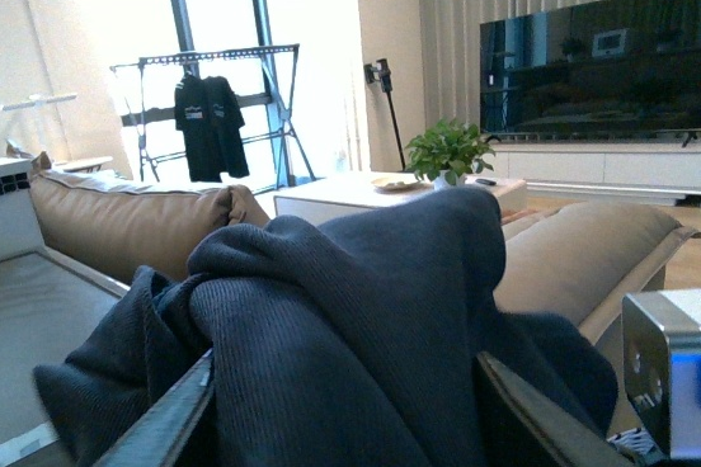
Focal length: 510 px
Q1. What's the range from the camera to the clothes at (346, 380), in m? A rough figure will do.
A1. That's 0.08 m.

